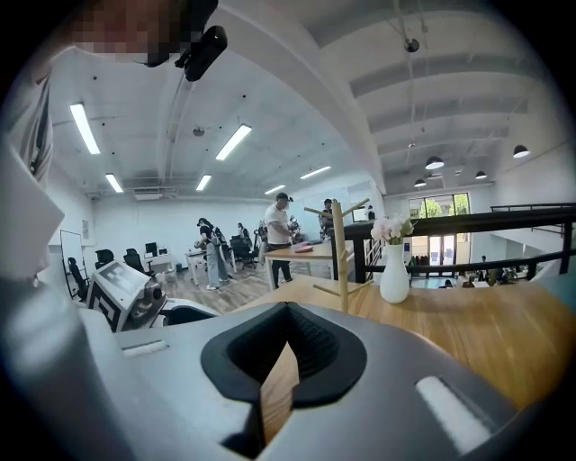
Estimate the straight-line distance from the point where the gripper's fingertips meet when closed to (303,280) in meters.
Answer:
0.678

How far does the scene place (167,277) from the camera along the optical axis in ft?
11.369

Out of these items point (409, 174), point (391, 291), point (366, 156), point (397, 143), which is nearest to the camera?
point (391, 291)

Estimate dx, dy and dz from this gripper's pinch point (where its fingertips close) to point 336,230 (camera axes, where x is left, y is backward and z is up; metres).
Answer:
(-0.115, -0.187, 0.059)

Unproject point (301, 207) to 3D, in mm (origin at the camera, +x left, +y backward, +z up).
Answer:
(-589, -5962, 1166)

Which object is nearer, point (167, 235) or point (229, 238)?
point (167, 235)

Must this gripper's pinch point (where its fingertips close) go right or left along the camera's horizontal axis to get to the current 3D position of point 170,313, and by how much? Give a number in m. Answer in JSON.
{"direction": "left", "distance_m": 0.167}

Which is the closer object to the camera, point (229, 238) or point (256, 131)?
point (256, 131)

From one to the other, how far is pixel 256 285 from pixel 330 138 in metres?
4.687

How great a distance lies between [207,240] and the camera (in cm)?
280.4

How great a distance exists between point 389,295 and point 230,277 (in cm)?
359.1

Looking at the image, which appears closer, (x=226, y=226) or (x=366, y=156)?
(x=366, y=156)

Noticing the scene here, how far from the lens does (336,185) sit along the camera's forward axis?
5186mm

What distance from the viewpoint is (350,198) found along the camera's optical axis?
16.434ft

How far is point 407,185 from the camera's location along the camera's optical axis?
198.94 inches

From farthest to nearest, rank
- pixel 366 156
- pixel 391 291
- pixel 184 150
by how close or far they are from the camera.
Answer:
pixel 184 150 > pixel 366 156 > pixel 391 291

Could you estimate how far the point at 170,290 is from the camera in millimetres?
2493

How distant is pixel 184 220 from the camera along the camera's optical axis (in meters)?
4.563

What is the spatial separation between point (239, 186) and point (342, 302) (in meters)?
6.789

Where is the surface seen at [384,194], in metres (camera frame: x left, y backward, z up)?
(-4.724, -5.678, 1.940)

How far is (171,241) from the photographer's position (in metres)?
4.190

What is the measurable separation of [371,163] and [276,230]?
244.0cm

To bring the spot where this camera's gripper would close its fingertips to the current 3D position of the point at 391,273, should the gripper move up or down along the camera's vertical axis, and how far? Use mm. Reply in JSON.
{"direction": "down", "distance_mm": 80}

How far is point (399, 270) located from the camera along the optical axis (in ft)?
1.205

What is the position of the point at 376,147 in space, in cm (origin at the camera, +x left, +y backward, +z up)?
(-322.9, -393.6, 315.0)

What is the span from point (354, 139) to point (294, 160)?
12.935 ft

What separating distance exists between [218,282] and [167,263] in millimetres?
2905
